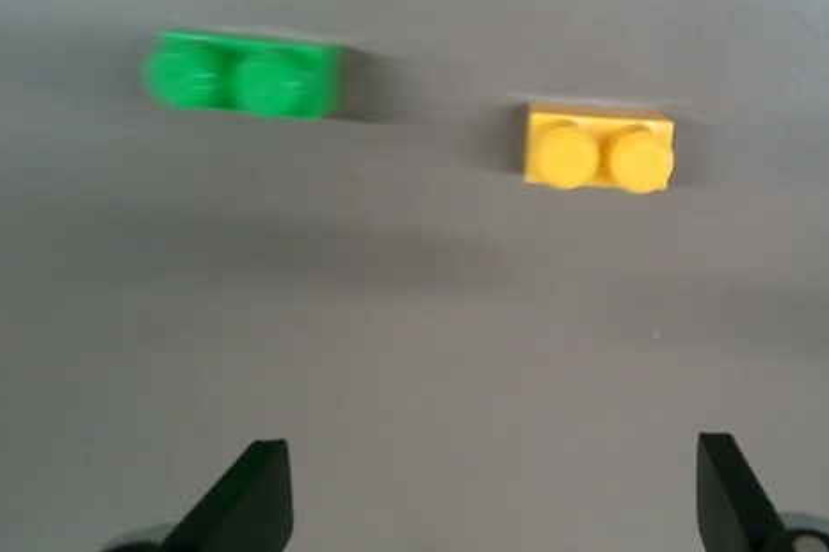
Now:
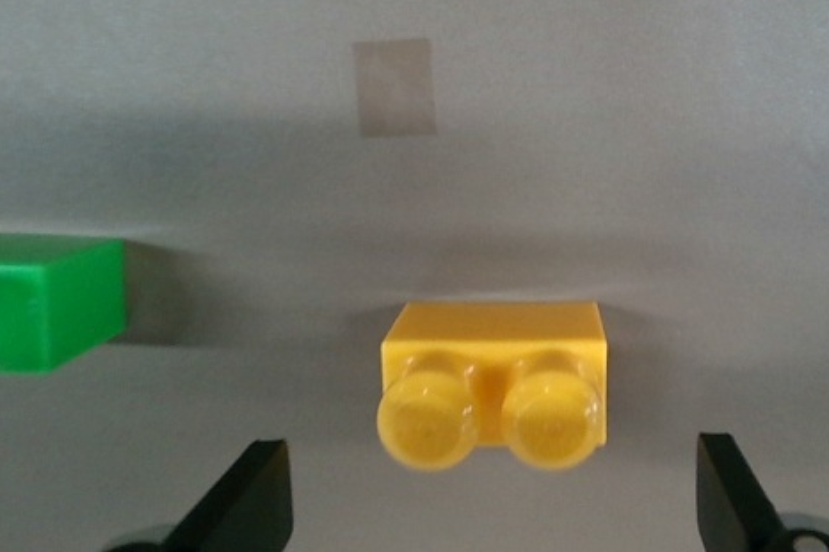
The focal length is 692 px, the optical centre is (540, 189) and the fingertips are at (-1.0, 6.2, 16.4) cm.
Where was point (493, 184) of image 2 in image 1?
[597, 22]
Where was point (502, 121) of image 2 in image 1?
out of view
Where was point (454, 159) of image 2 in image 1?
[573, 3]
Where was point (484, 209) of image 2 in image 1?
[591, 39]
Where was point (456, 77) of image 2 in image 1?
out of view
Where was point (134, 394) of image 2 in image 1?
[339, 153]
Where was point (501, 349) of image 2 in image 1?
[604, 123]
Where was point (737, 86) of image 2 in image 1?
out of view
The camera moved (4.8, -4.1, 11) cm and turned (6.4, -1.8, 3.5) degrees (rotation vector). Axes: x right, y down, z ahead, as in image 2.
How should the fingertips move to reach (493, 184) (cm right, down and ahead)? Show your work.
In image 1: (597, 22)
Lens distortion: small
With the camera's turn undone = (597, 22) rotated by (-6.4, 1.8, -3.5) degrees = (610, 98)
Parallax in x = 610 - 493 = 117 px
Pixels from centre = 610 - 540 = 70 px
Depth = (focal length * move right - pixels from centre * move ahead) / parallax = (692 * 4.8 - 70 * 11) / 117 = (3321.6 - 770) / 117 = 2551.6 / 117 = 21.8 cm
Right of the camera = (x - centre x) * depth / focal length = (493 - 540) * 21.8 / 692 = -1.5 cm
Down from the camera = (y - centre y) * depth / focal length = (184 - 189) * 21.8 / 692 = -0.2 cm
Offset = (right, down, depth) - fingertips = (-1.5, -0.2, 21.8) - (-1.0, 6.2, 16.4) = (-0.5, -6.4, 5.4) cm
Between the fingers? no
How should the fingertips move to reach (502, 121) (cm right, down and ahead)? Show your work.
In image 1: out of view, so can't triangulate
Estimated depth ~ 21.4 cm
Right of the camera = (x - centre x) * depth / focal length = (502 - 540) * 21.4 / 692 = -1.2 cm
Down from the camera = (y - centre y) * depth / focal length = (121 - 189) * 21.4 / 692 = -2.1 cm
Offset = (right, down, depth) - fingertips = (-1.2, -2.1, 21.4) - (-1.0, 6.2, 16.4) = (-0.2, -8.3, 5.0) cm
Between the fingers? no
